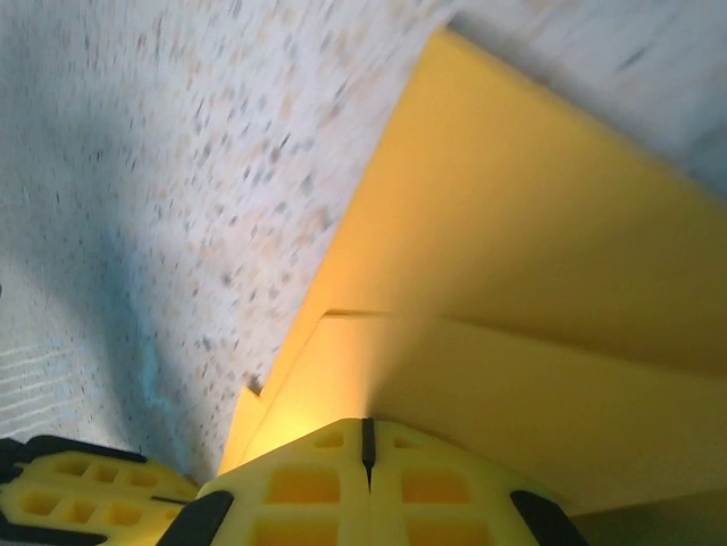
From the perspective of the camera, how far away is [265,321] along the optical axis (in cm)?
11.5

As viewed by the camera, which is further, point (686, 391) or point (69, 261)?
point (69, 261)

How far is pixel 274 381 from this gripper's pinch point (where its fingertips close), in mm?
35

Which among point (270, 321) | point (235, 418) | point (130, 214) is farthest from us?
point (130, 214)

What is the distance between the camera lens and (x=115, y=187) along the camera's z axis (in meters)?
0.164

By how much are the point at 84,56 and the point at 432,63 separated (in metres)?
0.153

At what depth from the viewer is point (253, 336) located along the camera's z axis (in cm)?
12.0

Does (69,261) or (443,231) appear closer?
(443,231)

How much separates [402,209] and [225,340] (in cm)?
7.6

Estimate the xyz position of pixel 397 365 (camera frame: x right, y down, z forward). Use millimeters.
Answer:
(6, 17, 85)

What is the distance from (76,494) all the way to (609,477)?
0.491 ft

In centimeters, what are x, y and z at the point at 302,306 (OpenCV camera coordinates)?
(-1.4, 0.7, 10.3)

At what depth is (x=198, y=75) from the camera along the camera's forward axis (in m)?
0.115

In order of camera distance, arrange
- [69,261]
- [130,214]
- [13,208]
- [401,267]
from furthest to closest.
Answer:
[13,208]
[69,261]
[130,214]
[401,267]

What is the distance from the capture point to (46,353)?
28.6 centimetres

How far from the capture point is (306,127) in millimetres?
93

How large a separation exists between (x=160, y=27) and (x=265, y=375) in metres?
0.101

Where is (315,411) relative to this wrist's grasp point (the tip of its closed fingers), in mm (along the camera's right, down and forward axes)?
(-13, -3, 12)

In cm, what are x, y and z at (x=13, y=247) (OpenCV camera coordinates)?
(-23.7, -2.0, 29.6)

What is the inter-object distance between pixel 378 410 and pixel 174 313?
9.1cm

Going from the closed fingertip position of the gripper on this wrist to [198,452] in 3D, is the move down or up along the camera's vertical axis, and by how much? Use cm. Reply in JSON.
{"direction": "down", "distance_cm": 2.8}

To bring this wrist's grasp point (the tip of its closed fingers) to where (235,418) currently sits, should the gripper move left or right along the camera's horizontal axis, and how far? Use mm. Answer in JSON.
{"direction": "left", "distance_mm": 41}

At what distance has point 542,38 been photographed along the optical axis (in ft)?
0.196

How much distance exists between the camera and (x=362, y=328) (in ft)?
0.294

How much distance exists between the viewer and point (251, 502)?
0.060 metres

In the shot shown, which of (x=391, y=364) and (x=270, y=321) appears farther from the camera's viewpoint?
(x=270, y=321)

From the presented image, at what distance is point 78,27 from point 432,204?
0.536 feet
